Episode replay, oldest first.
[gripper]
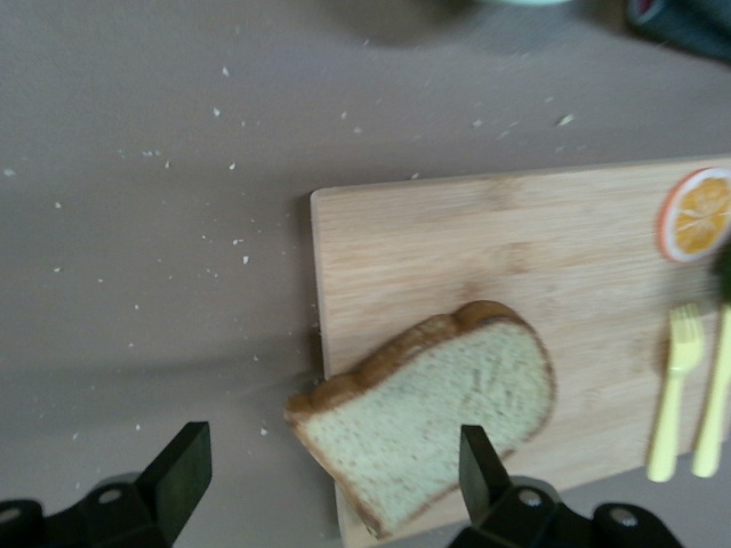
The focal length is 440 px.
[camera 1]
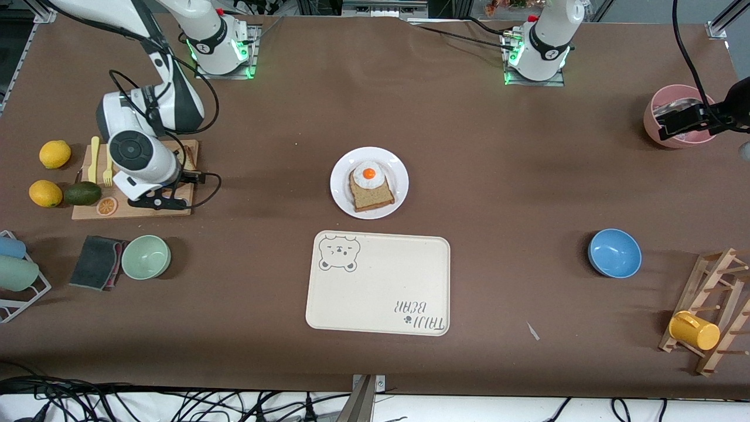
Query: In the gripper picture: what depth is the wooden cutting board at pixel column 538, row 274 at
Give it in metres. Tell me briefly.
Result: Approximately 0.252 m.
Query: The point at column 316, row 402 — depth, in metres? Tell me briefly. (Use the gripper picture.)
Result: Approximately 0.226 m.
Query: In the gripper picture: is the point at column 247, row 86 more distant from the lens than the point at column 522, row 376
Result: Nope
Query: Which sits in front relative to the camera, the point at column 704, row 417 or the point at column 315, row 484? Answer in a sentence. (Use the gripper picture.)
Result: The point at column 315, row 484 is nearer.
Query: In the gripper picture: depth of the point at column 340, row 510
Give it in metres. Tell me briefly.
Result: About 0.284 m from the camera.
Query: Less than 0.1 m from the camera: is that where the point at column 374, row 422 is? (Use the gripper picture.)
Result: Nope
